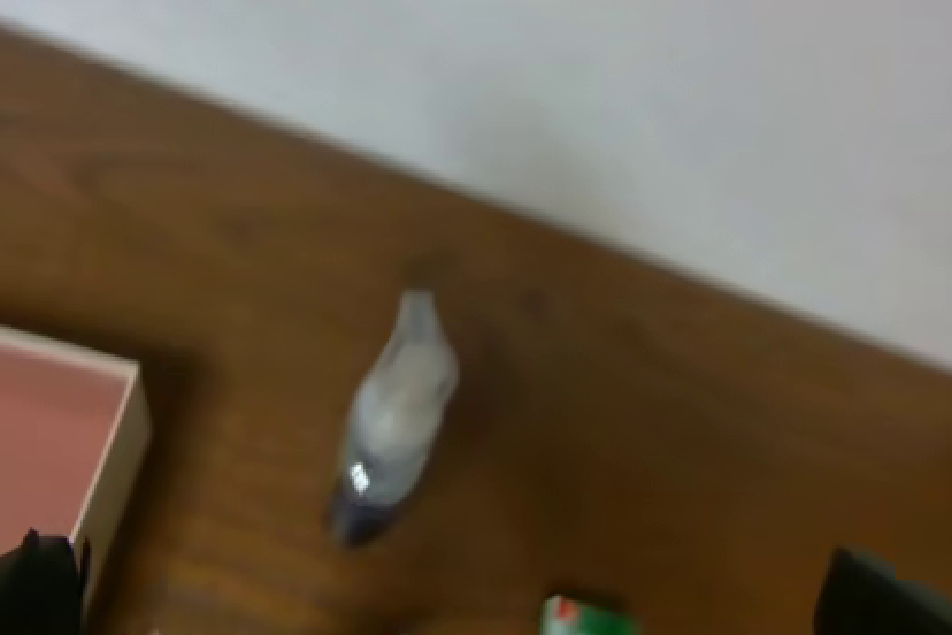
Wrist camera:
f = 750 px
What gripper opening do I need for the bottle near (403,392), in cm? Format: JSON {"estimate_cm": 4.3}
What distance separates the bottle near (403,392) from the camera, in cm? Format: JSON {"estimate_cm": 32.5}
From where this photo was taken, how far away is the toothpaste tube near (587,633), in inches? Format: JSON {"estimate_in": 16.8}
